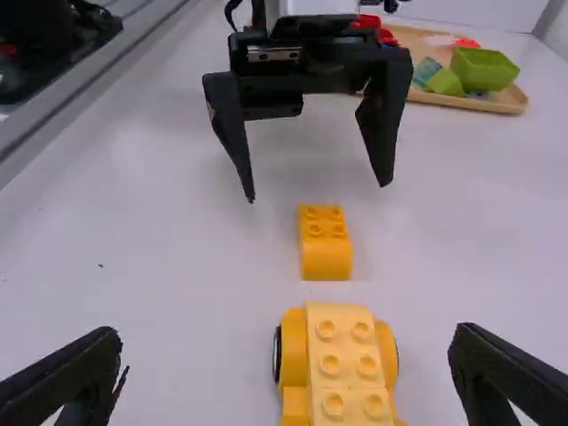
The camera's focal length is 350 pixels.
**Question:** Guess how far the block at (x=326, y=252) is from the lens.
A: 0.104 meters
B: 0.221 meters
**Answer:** B

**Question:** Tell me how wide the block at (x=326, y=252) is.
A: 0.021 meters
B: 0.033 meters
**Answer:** B

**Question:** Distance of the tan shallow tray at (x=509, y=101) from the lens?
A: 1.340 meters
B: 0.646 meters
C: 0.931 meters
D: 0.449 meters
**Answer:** D

